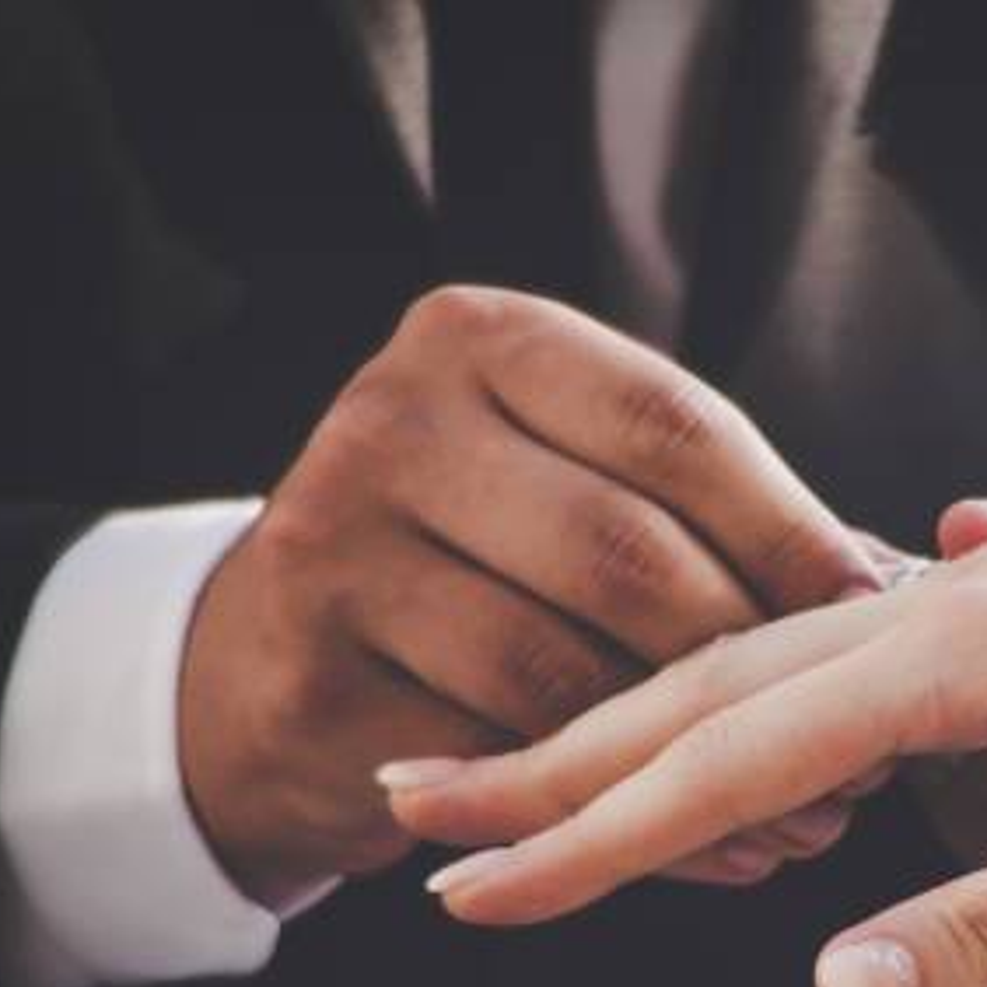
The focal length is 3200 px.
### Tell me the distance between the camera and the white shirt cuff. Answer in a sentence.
Relative to the camera, the white shirt cuff sits at a depth of 57.6 centimetres.

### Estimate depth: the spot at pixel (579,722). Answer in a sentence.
The spot at pixel (579,722) appears at a camera distance of 54.5 centimetres.

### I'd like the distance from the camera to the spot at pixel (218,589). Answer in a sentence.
The depth of the spot at pixel (218,589) is 57.0 centimetres.

